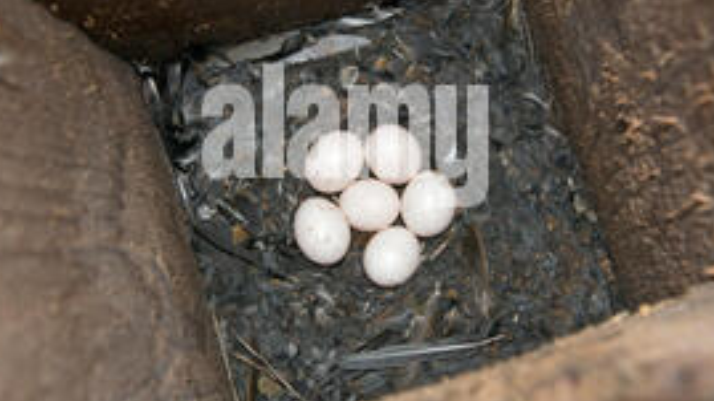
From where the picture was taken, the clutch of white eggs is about 69.5 cm away.
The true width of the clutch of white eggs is 7.6 cm.
